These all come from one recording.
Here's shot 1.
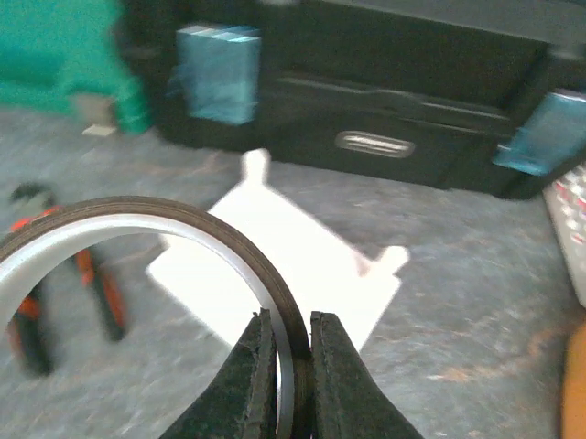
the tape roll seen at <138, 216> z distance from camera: 10.1 cm.
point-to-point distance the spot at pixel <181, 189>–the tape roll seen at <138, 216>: 23.5 cm.
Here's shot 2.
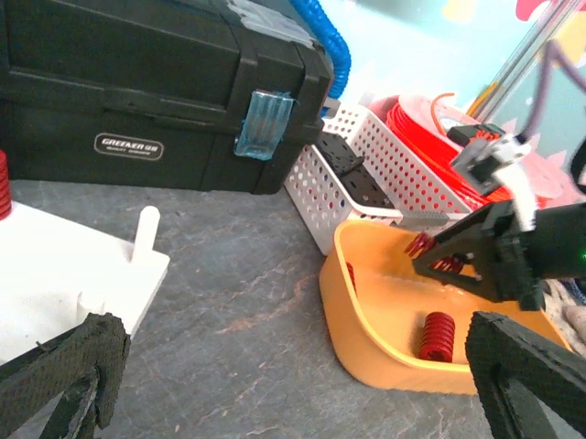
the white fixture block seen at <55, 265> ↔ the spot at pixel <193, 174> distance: 17.0 cm.
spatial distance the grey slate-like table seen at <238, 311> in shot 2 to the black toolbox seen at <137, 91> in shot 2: 20.8 cm.
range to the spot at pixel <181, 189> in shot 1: 32.6 cm.
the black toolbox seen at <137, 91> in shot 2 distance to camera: 30.2 cm.
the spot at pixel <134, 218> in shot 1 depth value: 10.1 cm.
